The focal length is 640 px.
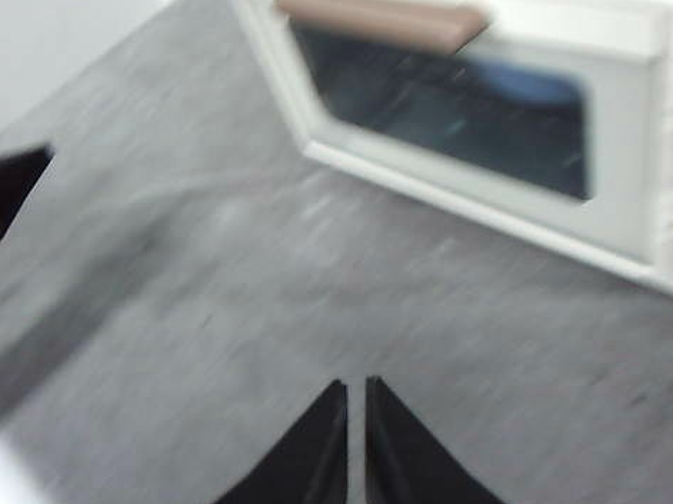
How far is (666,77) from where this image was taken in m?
0.265

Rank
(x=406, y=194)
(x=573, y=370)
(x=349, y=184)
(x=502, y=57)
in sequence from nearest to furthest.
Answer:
1. (x=502, y=57)
2. (x=573, y=370)
3. (x=406, y=194)
4. (x=349, y=184)

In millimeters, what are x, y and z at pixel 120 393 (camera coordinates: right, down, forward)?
(-156, 103, 473)

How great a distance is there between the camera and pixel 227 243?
542 millimetres

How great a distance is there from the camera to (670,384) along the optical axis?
0.349m

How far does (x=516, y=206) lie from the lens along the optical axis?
1.349 feet

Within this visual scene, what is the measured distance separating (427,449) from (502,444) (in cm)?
28.9

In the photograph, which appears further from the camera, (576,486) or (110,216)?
(110,216)

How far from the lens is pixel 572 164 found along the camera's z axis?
0.347m

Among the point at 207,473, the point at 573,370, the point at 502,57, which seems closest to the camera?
the point at 502,57

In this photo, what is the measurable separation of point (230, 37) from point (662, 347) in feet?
2.007

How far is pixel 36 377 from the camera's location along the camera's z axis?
1.681ft

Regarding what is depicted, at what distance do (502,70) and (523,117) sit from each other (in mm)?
30

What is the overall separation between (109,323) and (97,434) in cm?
10.0

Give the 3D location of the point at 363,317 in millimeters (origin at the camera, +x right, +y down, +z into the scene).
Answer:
(19, 46, 447)

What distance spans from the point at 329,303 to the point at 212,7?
0.553 m

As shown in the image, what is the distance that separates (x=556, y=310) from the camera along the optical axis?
40.1 centimetres

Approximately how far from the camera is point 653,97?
0.912 ft

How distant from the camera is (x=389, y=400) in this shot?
0.111 metres

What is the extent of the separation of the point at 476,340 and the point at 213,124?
1.278ft

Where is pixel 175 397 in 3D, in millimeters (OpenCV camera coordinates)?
(-113, 102, 456)

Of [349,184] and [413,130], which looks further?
[349,184]

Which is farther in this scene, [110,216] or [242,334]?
[110,216]
